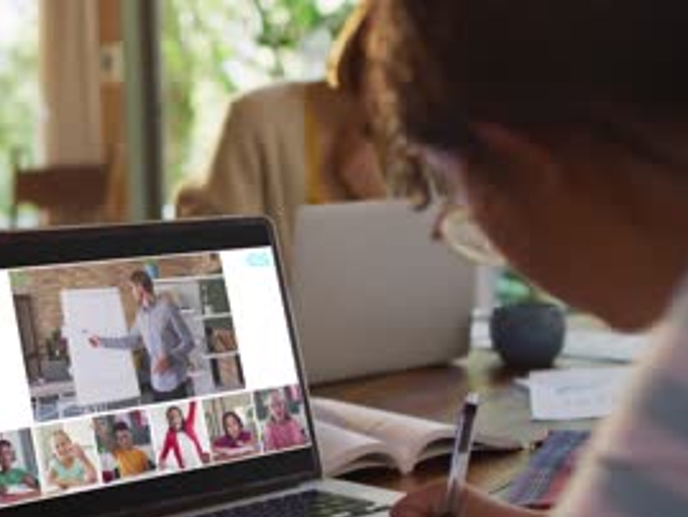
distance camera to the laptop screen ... 1.64 m
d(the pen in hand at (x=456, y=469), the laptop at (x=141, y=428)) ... 0.26 m
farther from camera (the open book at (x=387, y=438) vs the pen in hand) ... The open book
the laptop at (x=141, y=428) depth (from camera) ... 1.64 m
